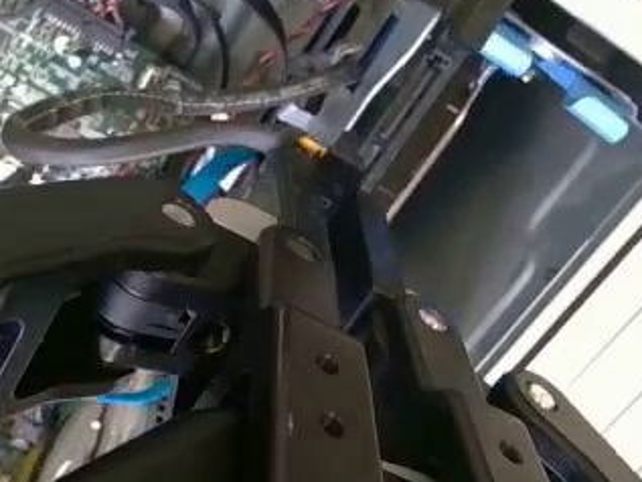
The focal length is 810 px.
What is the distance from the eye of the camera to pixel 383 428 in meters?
0.115

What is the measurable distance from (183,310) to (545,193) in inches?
6.50

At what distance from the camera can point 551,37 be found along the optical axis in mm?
193

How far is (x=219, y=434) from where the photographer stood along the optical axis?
0.282ft

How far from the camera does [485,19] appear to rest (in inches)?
5.88

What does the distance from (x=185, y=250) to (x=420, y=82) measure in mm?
109

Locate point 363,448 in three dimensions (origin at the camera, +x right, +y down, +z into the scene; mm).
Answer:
(4, 22, 84)

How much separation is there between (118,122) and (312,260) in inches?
8.89

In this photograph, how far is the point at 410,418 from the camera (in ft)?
0.358

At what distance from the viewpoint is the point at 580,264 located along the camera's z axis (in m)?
0.212

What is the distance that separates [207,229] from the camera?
4.56 inches

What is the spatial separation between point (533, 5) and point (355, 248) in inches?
3.33

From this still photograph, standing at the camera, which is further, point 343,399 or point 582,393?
point 582,393

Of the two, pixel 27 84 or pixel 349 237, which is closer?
pixel 349 237

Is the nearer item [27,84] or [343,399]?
[343,399]

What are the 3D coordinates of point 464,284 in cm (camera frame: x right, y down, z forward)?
(4.6, 1.4, 26.1)

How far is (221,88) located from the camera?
33.1cm

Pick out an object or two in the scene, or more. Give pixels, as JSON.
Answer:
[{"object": "black flat disk wire", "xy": [114, 144]}]
